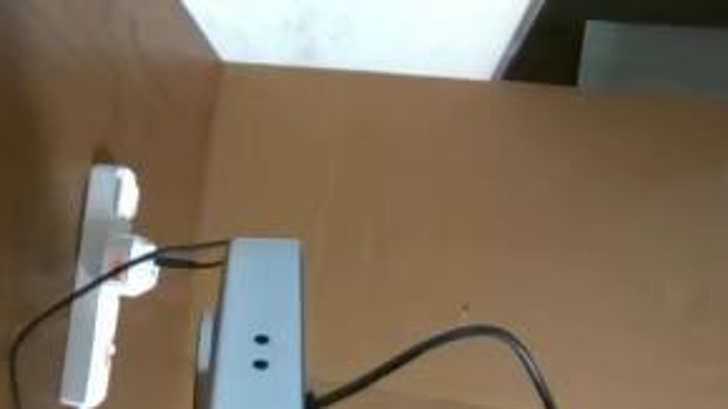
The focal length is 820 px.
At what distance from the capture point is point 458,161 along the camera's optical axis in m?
1.10

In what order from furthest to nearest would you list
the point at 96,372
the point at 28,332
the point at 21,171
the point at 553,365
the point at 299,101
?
the point at 299,101 > the point at 553,365 > the point at 96,372 > the point at 28,332 > the point at 21,171

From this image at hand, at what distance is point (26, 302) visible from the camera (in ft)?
1.85

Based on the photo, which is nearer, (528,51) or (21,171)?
(21,171)

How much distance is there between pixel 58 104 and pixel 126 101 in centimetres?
15.7

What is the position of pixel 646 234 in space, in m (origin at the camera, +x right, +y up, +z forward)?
(0.343, -0.039, 1.072)

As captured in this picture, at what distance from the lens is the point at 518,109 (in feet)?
3.62

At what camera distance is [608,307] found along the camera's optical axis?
3.482 feet

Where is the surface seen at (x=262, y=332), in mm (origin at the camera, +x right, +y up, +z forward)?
(-13, -16, 102)

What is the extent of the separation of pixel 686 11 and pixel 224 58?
595 mm

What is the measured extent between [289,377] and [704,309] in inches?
41.41

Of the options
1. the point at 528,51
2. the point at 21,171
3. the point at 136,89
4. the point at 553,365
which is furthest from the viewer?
the point at 553,365

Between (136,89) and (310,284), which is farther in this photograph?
(310,284)

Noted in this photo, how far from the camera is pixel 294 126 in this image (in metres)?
1.12

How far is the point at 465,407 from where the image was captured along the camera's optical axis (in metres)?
1.05

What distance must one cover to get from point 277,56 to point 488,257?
37.9 centimetres

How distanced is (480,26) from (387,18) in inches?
3.92

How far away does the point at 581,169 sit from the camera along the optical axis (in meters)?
1.09

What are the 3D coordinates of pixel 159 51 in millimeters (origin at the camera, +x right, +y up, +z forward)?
(-211, 157, 828)

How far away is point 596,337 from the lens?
105.6 cm

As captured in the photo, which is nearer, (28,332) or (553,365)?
(28,332)

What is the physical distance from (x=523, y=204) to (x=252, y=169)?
1.170 feet

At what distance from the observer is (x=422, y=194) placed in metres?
1.09
